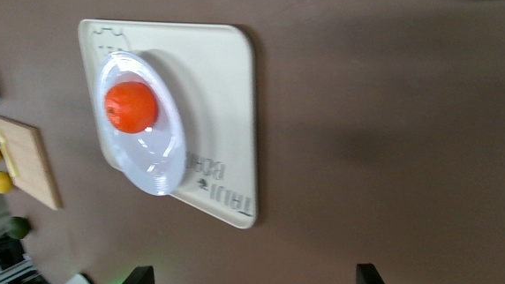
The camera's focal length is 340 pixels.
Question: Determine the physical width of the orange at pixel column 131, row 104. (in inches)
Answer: 2.8 inches

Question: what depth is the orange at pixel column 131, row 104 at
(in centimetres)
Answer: 47.6 centimetres

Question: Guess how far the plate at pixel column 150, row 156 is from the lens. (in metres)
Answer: 0.575 metres

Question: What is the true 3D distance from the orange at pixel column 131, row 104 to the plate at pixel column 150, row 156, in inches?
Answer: 5.0 inches

